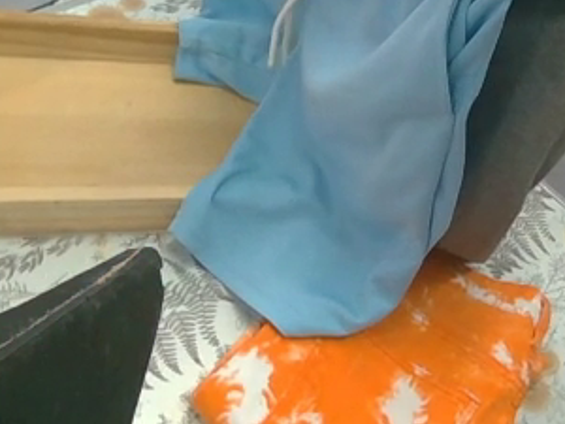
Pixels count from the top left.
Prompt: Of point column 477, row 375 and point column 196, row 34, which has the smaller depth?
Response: point column 477, row 375

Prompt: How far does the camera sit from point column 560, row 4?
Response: 0.456 m

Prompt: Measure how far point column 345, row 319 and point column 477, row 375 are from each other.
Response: 0.124 m

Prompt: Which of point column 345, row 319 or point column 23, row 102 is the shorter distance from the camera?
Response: point column 345, row 319

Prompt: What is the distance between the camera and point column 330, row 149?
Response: 0.618 m

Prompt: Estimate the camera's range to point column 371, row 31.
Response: 0.543 m

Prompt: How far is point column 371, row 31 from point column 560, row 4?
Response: 0.143 m

